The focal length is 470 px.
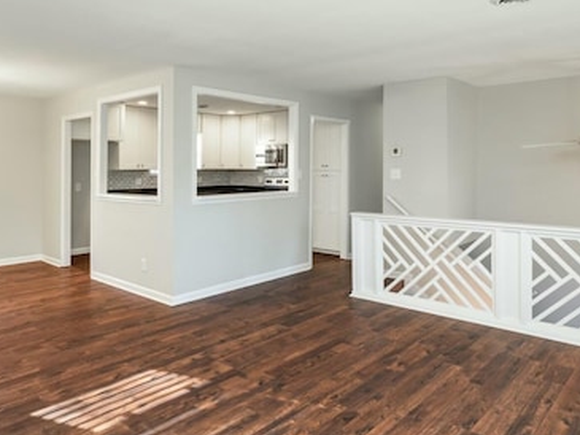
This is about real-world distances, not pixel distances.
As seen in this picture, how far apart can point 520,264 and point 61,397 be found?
364 cm

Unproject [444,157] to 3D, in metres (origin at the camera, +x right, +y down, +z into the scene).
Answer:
(1.75, -0.70, 5.44)

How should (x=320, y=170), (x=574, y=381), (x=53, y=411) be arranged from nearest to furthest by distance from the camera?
(x=53, y=411) → (x=574, y=381) → (x=320, y=170)

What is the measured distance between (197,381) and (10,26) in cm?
278

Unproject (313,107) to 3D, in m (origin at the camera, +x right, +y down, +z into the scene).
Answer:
(0.31, -1.50, 6.27)

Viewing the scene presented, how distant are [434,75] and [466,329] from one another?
275cm

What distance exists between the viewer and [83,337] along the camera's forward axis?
388cm

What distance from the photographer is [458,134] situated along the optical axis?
566 cm

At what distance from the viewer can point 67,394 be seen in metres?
2.92

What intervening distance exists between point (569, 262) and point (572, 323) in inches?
29.9

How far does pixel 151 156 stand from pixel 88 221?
6.06 ft

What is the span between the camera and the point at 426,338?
3974 millimetres

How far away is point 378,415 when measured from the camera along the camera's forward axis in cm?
277

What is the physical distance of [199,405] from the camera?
9.27 feet

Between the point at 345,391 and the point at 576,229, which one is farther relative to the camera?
the point at 576,229

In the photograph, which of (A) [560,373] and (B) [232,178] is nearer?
(A) [560,373]

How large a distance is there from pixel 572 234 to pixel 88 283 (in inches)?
198

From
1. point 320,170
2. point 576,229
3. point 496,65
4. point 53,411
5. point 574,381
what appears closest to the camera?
point 53,411

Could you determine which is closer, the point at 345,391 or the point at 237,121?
the point at 345,391

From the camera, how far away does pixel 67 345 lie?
12.2 ft

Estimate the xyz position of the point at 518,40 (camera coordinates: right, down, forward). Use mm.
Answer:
(1853, -1450, 3810)

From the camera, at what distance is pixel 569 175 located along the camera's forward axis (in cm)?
560

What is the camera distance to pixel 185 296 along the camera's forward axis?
4853mm
